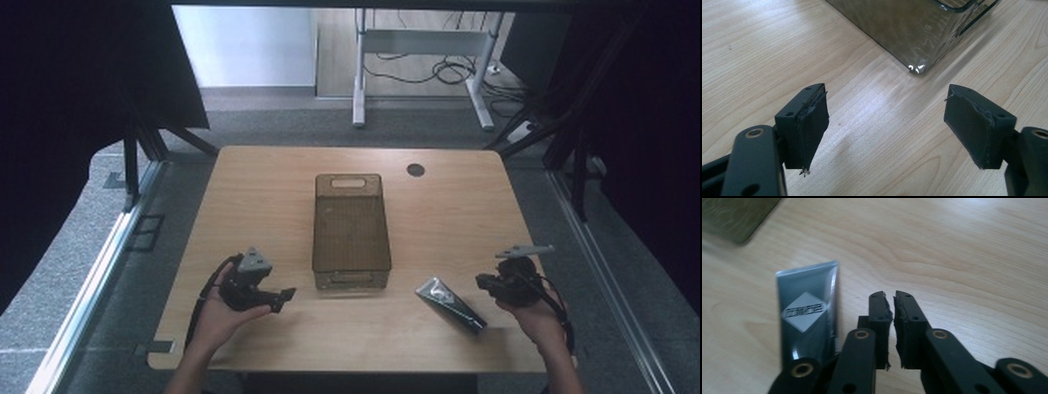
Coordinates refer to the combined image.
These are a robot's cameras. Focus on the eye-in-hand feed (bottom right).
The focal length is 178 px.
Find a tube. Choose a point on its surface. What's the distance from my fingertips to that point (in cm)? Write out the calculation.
Where the fingertips would meet: at (888, 306), depth ≈ 11.2 cm
Tube: at (808, 316), depth ≈ 14.4 cm
Ahead = object depth − fingertip depth = 14.4 − 11.2 = 3.2 cm
Right of the fingertips ≈ -6.3 cm
Down from the fingertips ≈ 1.1 cm
Distance = √(ahead² + right² + down²) = √(3.2² + (-6.3)² + 1.1²) = 7.2 cm
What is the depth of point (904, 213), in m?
0.203
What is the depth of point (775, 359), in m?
0.154
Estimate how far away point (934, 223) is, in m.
0.196
